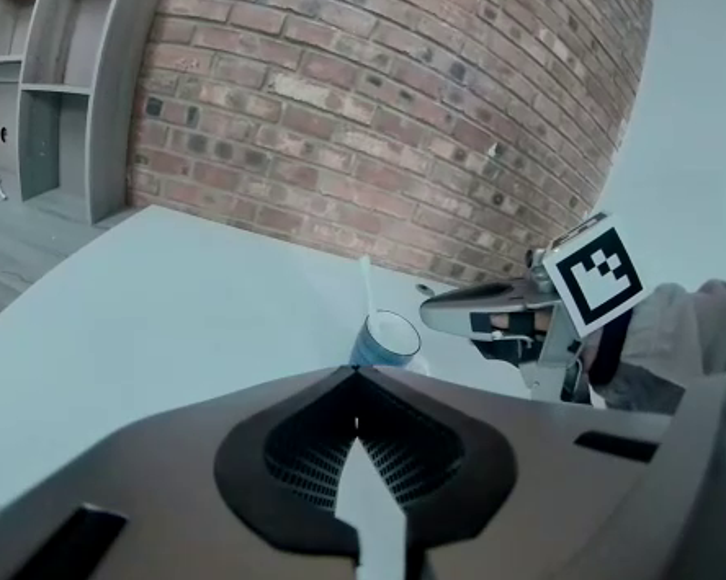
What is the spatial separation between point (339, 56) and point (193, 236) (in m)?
0.474

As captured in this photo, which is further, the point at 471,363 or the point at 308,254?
the point at 308,254

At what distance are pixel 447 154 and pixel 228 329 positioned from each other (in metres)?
0.568

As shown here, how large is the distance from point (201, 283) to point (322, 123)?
38.7 centimetres

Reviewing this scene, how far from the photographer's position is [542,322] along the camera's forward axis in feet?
0.580

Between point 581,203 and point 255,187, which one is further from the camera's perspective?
point 581,203

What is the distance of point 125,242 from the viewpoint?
1.109ft

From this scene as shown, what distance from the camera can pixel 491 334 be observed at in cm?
20.3

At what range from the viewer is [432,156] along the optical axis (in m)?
0.505

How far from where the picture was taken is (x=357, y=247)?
619 millimetres

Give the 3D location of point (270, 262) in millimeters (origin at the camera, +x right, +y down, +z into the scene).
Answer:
(-190, -54, 487)

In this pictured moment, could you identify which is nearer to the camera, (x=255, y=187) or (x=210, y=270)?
(x=210, y=270)

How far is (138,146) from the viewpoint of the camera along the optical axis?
372 mm

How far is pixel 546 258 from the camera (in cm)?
14.8

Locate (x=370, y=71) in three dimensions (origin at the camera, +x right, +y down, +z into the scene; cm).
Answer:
(1.8, -43.4, 37.8)

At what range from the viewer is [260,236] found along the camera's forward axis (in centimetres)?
55.0

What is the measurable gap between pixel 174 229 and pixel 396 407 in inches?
22.01

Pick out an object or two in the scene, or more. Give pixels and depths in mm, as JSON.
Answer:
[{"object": "blue-tinted cup", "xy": [386, 339], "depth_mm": 291}]
